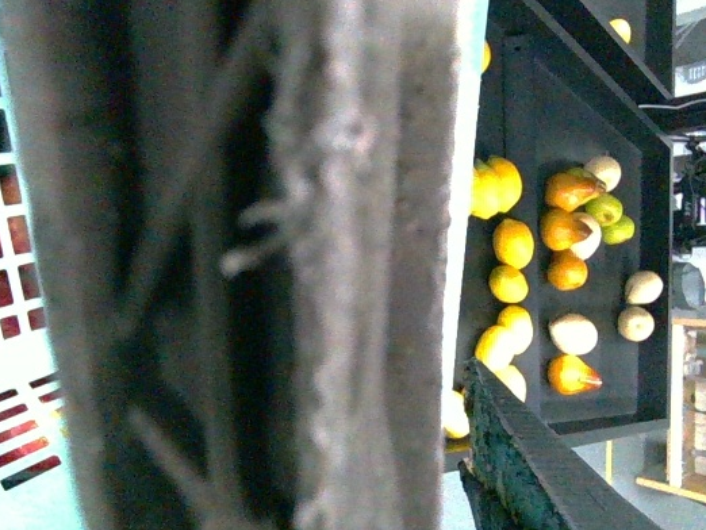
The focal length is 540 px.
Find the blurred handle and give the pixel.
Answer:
(332, 264)

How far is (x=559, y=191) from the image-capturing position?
942 millimetres

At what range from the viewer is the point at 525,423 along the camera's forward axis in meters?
0.079

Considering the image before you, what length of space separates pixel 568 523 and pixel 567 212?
37.65 inches

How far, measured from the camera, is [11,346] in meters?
0.283

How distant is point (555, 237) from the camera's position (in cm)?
94.0

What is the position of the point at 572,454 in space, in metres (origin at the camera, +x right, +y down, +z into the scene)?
(0.030, 0.026, 0.073)

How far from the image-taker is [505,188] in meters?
0.828

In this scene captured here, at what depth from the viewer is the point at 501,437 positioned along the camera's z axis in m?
0.080

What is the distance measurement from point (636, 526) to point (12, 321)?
30.7 cm

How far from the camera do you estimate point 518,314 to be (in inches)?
34.31

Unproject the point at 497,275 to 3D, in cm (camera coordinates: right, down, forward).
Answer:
(23.2, 1.6, 86.9)

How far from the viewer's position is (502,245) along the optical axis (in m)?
0.870
